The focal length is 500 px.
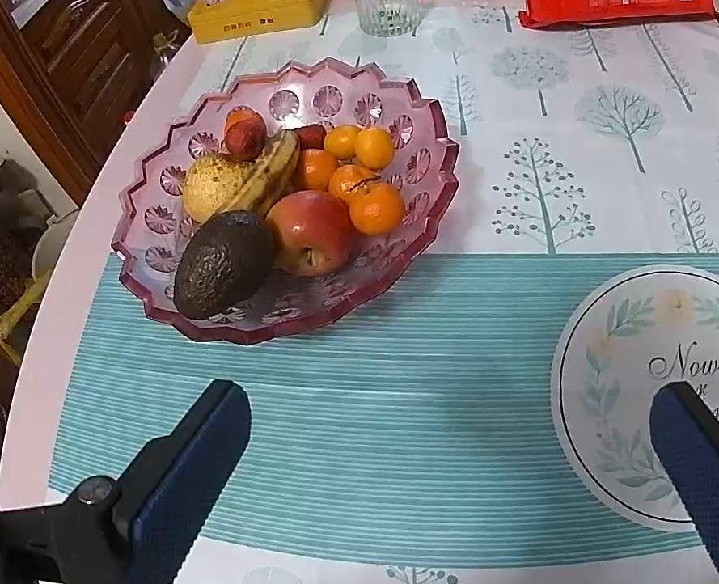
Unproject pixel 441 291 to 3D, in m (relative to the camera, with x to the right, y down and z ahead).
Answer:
(0.062, 0.000, 0.371)

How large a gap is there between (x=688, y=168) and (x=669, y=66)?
17.2 centimetres

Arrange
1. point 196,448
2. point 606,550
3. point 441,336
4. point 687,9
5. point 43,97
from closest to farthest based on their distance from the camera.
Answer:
point 196,448, point 606,550, point 441,336, point 687,9, point 43,97

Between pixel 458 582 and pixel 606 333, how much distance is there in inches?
8.01

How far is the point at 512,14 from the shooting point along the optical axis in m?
0.54

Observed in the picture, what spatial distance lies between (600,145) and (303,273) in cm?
29.6

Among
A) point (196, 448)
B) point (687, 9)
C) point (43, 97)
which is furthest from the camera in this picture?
point (43, 97)

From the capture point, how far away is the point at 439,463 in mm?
311

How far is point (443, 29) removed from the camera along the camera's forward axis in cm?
54.0

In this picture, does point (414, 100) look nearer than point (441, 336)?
No

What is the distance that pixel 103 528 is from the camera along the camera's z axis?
6.9cm

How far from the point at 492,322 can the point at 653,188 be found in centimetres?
20.1

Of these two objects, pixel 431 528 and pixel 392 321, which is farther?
pixel 392 321

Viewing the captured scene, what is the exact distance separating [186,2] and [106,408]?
168.8cm

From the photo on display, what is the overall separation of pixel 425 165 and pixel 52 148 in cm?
121.7

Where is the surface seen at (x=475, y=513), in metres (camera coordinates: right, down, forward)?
(0.069, 0.143, 0.291)

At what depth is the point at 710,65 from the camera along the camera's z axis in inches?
17.57

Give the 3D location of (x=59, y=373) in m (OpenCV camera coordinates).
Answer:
(-0.282, 0.080, 0.400)

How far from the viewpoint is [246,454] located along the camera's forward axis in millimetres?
337

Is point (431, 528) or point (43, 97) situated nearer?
point (431, 528)

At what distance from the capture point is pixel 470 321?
0.35 m

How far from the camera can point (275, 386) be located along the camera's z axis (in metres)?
0.36

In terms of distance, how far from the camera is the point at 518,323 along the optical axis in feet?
1.14
